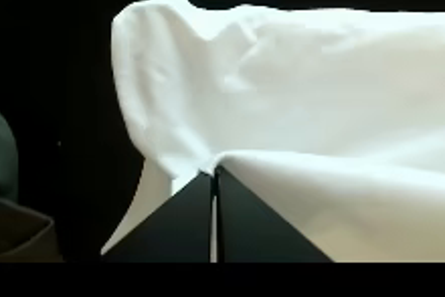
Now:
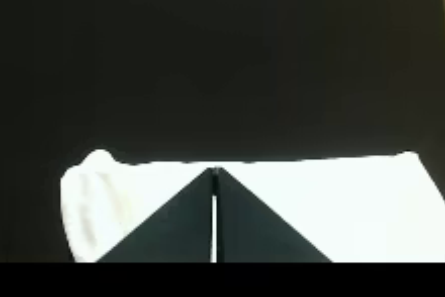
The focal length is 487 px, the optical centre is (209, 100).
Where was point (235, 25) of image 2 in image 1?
out of view
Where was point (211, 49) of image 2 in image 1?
out of view
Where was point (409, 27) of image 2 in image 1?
out of view
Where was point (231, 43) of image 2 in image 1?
out of view
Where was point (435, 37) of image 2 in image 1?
out of view
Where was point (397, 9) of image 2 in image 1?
out of view
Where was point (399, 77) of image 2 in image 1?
out of view
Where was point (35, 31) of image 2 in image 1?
out of view
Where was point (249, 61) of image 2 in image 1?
out of view
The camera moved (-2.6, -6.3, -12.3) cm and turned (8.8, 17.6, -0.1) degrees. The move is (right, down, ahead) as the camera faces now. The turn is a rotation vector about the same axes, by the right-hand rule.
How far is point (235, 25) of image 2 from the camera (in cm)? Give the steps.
Same point in image 1: out of view, so can't triangulate
Estimated depth ≈ 44.9 cm
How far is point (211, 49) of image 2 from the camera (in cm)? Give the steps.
Same point in image 1: out of view, so can't triangulate
Estimated depth ≈ 44.0 cm
